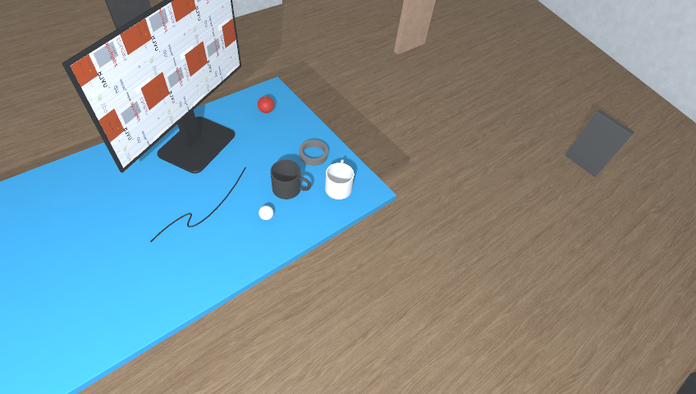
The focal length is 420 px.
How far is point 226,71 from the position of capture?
4.508 feet

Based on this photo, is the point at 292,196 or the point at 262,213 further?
the point at 292,196

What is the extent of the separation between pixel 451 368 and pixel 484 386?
0.535 ft

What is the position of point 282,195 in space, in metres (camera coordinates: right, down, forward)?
(-0.200, -0.004, 1.276)

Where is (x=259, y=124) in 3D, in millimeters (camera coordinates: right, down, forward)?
(-313, -258, 1478)

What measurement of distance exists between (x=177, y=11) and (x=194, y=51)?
5.25 inches

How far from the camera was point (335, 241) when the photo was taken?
2305 millimetres

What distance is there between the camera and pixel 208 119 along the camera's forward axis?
57.43 inches

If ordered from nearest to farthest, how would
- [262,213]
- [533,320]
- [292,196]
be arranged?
1. [262,213]
2. [292,196]
3. [533,320]

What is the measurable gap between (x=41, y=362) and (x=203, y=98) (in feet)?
2.68

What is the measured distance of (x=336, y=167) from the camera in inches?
51.46

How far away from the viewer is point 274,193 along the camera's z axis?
4.235 feet

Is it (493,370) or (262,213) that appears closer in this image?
(262,213)

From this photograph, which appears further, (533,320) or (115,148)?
(533,320)

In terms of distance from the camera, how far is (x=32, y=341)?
98.1 cm

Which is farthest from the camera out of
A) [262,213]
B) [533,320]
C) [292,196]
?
[533,320]

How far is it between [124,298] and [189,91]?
1.995 ft

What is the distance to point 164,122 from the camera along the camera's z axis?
1.20 metres

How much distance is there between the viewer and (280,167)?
1.30 m

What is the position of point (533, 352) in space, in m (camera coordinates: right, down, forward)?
(0.902, 0.754, 2.021)

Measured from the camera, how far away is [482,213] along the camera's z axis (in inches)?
98.71

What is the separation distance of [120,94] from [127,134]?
0.373ft

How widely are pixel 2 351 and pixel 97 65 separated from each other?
69.3 cm
